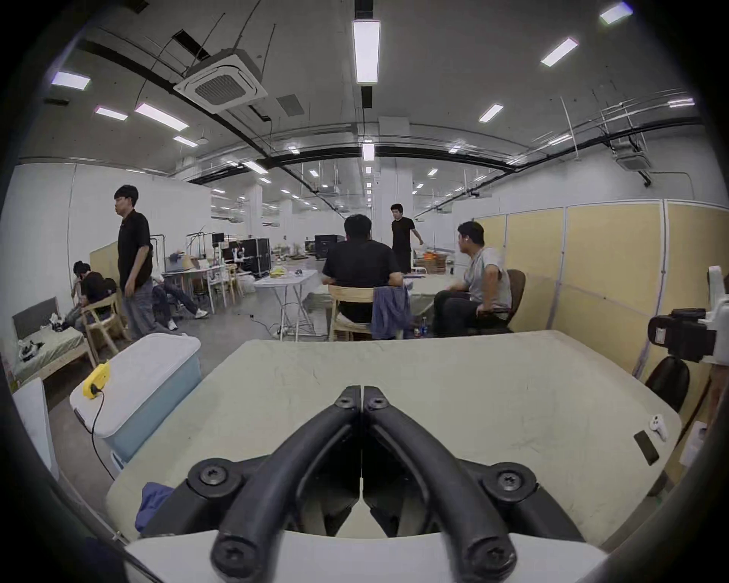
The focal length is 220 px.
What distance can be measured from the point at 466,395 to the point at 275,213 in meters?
8.174

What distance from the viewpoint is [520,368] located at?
0.760 meters

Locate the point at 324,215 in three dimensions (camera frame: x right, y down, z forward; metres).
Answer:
(-1.490, -2.816, 7.479)

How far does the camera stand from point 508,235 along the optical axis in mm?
2176

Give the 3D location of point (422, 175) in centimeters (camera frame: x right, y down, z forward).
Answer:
(214.0, -434.9, 707.6)

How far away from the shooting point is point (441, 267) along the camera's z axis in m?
6.206

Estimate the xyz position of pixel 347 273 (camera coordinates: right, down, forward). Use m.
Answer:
(-0.115, -0.127, 1.432)

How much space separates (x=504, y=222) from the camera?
7.368 feet

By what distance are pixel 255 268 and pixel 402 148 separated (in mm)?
5675

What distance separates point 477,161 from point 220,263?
305.03 inches

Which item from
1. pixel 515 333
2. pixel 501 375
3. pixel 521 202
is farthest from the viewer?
pixel 521 202

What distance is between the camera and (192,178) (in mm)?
5387

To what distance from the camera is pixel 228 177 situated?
602.6cm

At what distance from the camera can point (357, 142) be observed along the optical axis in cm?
543.2

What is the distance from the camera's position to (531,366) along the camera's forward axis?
0.758 meters

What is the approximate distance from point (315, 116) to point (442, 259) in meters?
6.076

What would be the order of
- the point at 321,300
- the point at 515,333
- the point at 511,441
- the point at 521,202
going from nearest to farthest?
the point at 511,441 < the point at 515,333 < the point at 321,300 < the point at 521,202

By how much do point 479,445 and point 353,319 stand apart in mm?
1204

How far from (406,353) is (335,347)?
0.356 meters

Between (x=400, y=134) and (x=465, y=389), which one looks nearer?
(x=465, y=389)

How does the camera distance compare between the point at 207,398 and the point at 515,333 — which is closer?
the point at 207,398

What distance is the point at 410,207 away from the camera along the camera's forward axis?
20.756ft

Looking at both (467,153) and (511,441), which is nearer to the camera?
(511,441)
